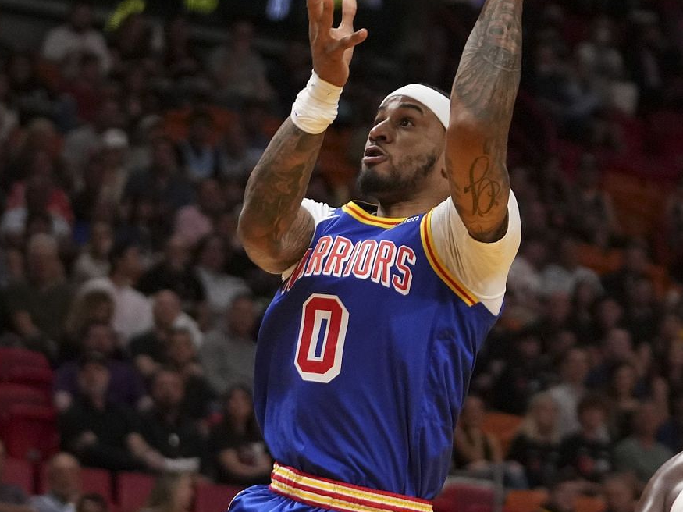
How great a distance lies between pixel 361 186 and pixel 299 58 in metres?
12.7

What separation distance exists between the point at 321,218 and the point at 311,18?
1.85 feet

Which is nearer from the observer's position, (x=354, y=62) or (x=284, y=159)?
(x=284, y=159)

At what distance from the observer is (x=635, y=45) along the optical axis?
69.3ft

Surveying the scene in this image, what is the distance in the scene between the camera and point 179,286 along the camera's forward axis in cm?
1385

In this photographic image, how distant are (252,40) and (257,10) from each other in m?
0.67

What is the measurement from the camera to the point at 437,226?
207 inches

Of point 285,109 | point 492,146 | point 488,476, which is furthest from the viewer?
point 285,109

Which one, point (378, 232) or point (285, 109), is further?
point (285, 109)

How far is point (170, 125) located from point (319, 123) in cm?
1177

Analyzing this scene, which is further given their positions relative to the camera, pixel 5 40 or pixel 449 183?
pixel 5 40

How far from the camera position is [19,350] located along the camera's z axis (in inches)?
507

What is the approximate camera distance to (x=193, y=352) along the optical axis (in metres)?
13.0

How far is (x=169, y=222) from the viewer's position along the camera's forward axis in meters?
14.8

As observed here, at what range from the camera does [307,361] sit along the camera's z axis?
17.1ft

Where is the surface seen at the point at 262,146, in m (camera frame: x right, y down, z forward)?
(-0.65, -0.90, 16.29)

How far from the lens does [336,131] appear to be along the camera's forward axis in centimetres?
1852

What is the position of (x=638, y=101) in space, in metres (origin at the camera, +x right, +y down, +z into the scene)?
(3.15, -1.64, 21.00)

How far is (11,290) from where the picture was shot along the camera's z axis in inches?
525

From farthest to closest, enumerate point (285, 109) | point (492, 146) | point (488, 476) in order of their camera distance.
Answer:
1. point (285, 109)
2. point (488, 476)
3. point (492, 146)

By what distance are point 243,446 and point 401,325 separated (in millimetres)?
7345

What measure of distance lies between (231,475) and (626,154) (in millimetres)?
9146

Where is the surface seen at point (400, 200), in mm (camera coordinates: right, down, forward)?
(165, -155, 5574)
